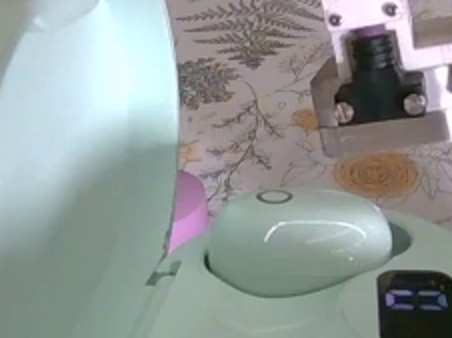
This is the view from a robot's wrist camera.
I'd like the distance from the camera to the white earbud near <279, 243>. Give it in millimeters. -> 85 millimeters
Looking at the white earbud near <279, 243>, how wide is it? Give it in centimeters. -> 1.2 centimeters
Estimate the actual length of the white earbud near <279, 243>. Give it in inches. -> 0.8 inches
